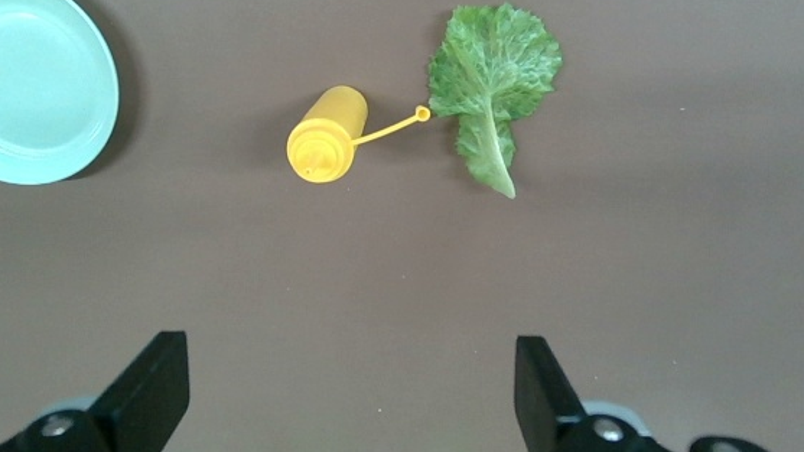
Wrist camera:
Which of the lettuce or the yellow bottle near x=324, y=142 survives longer if the picture is cropped downward from its top? Answer: The yellow bottle.
From the camera's view, the space between the yellow bottle near x=324, y=142 and the lettuce lies on which side of the yellow bottle near x=324, y=142, left or right? Answer: Right.
To keep the lettuce from colliding with the yellow bottle near x=324, y=142, which sideways direction in the image should it not be moved, right or left? Answer: Left.
If you cropped rows off the bottom of the photo one at a time, which of the lettuce or the yellow bottle near x=324, y=142 would disappear first? Answer: The yellow bottle.
